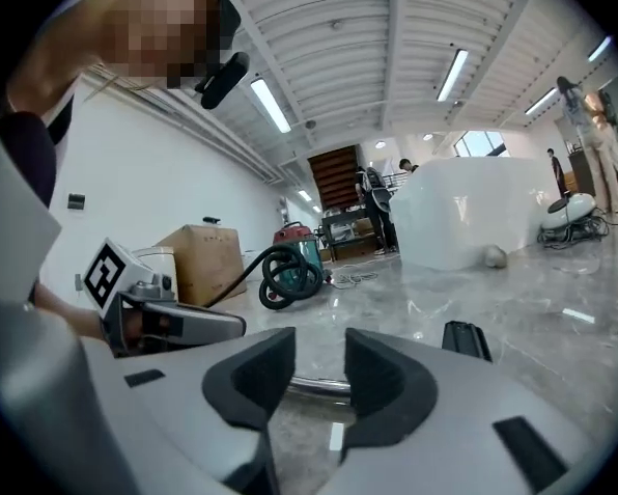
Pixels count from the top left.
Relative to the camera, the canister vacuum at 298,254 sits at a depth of 0.76 meters.
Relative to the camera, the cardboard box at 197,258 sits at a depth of 1.07 meters.
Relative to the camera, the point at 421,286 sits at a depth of 0.54 meters.
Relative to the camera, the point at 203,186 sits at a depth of 2.21 meters.
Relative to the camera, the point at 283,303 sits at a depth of 0.66 meters.
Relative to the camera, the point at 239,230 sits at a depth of 2.90 meters.
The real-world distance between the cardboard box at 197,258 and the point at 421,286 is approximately 1.42 meters.
